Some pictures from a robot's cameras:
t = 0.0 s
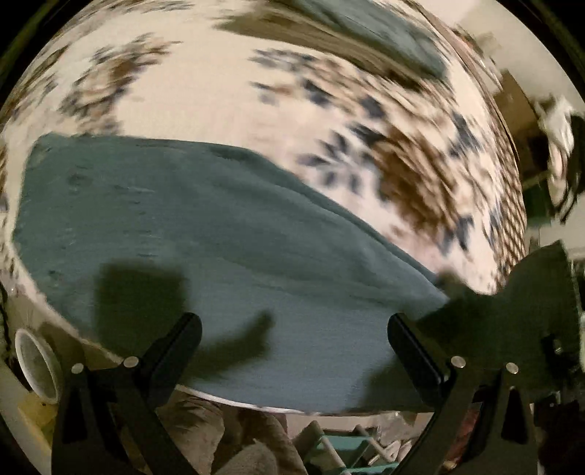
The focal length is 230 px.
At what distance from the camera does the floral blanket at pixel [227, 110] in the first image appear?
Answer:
0.195 m
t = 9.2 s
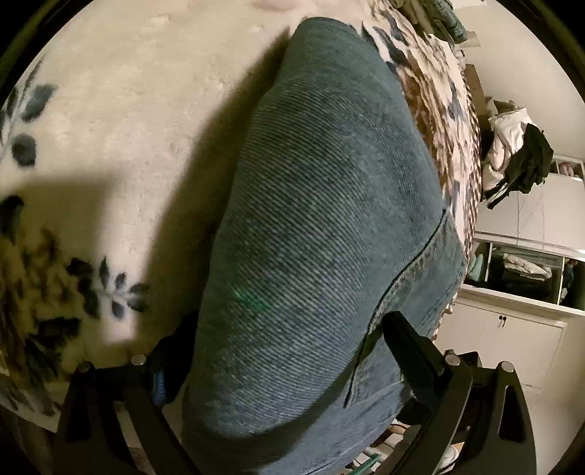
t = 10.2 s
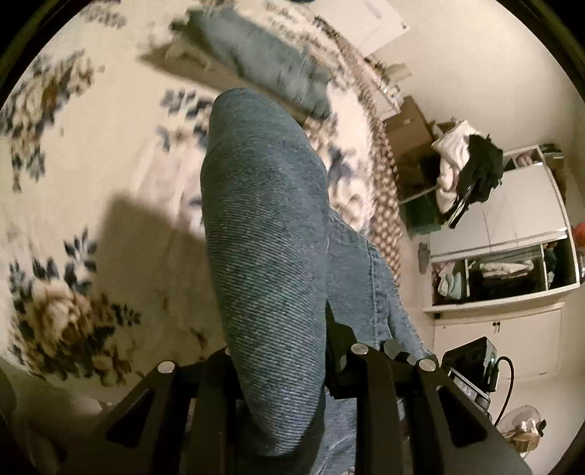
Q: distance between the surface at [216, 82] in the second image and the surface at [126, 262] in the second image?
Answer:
0.074 m
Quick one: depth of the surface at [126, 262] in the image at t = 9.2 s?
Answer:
0.064 m
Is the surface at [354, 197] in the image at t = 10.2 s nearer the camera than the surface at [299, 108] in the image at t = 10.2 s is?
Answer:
Nope
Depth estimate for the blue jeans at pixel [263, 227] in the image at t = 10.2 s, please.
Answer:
0.078 m
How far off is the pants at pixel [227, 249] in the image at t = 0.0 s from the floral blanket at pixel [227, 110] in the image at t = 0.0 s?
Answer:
0.146 m
